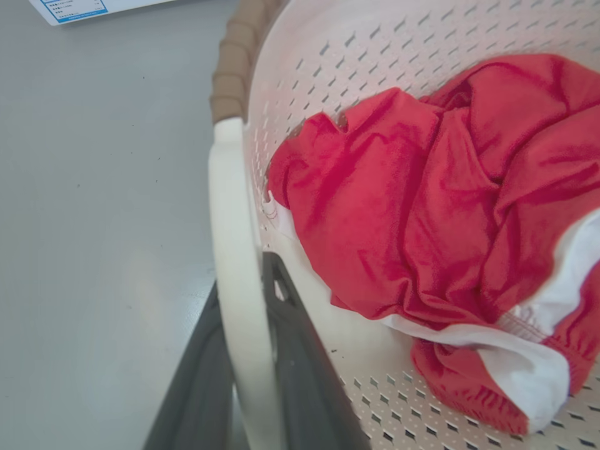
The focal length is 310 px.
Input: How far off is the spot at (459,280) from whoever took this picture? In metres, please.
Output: The spot at (459,280) sits about 0.210 metres away.
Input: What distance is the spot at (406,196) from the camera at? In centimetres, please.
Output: Approximately 22.2 centimetres.
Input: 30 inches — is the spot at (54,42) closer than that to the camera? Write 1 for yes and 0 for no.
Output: 1
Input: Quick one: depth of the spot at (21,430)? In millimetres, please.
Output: It's 350 millimetres away.
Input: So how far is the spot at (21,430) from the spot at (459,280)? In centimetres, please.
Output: Around 54.1 centimetres.
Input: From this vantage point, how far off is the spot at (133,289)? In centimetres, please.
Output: 38.7 centimetres, roughly.
